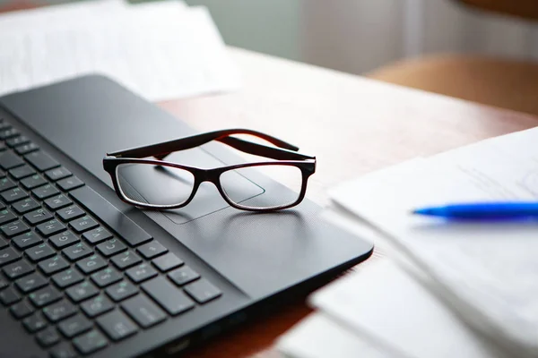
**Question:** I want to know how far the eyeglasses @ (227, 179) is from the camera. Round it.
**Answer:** 28 in

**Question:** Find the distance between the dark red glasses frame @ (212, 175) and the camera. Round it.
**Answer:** 27 in

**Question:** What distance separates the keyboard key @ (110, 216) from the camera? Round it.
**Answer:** 27 in

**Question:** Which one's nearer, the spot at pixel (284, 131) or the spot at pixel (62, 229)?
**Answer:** the spot at pixel (62, 229)

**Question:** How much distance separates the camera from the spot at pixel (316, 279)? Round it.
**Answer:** 24 in

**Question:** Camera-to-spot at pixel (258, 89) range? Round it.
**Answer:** 37 in

